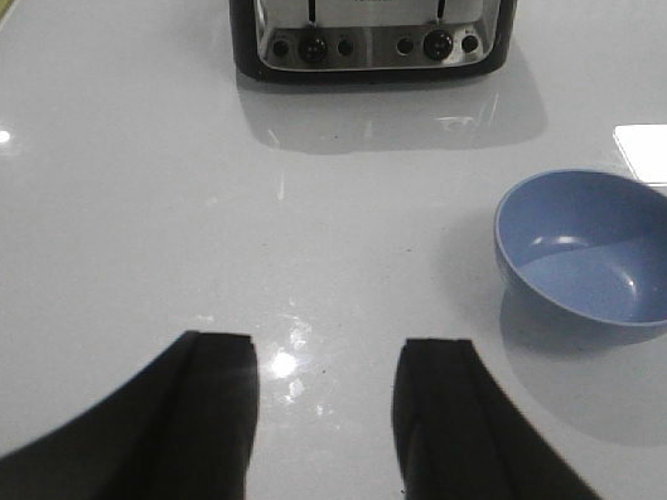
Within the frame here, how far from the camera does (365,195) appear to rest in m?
0.506

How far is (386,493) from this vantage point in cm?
34.8

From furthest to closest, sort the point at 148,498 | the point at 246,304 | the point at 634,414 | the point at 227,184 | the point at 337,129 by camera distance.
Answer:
the point at 337,129, the point at 227,184, the point at 246,304, the point at 634,414, the point at 148,498

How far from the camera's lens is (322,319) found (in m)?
0.425

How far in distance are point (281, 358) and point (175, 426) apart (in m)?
0.318

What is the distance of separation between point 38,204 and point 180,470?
0.478 m

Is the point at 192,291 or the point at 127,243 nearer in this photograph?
the point at 192,291

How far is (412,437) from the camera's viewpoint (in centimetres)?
9.6

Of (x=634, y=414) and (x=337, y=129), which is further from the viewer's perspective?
(x=337, y=129)

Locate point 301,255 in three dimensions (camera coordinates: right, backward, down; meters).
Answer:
(-0.024, -0.464, 0.004)

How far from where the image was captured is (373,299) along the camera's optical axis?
0.436m

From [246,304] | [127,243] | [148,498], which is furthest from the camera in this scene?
[127,243]

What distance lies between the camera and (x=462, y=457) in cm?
8.3

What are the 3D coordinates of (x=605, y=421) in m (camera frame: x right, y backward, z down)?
(0.162, -0.375, 0.102)

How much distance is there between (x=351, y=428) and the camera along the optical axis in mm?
372

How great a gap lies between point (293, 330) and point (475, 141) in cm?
25.4

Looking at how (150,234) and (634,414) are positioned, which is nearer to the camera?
(634,414)

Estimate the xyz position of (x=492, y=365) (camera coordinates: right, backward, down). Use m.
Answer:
(0.102, -0.400, 0.074)

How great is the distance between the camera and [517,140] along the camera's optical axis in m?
0.554

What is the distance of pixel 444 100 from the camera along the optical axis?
0.594 metres

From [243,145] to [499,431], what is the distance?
487mm

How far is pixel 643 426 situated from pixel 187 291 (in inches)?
12.01

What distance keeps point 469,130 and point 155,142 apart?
0.284m
